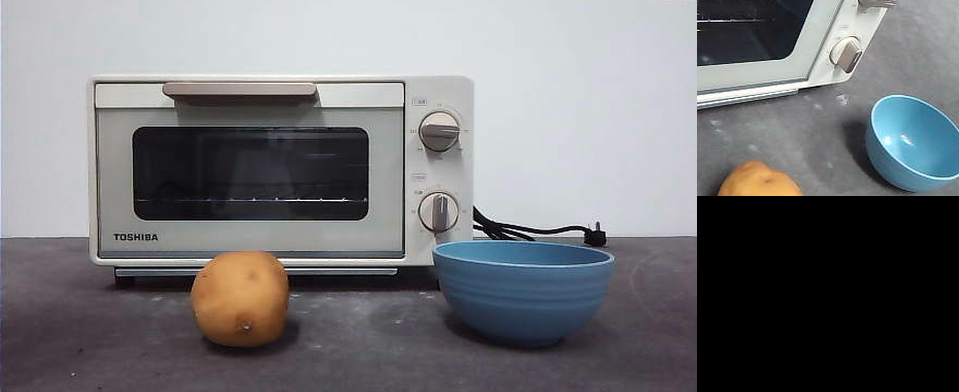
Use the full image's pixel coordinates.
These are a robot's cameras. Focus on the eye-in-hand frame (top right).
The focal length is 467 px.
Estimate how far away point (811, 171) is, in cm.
47.7
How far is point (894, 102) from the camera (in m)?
0.54
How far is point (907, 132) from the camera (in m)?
0.56
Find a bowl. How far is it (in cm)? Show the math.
Location: (917, 142)
Edge pixels: (873, 105), (950, 182)
Span in pixels = √((950 − 873)² + (182 − 105)²) = 109 px
Physical span ≈ 11.9 cm
Distance from the camera = focal length × physical span / span in pixels = 467 × 11.9 / 109 = 51.0 cm
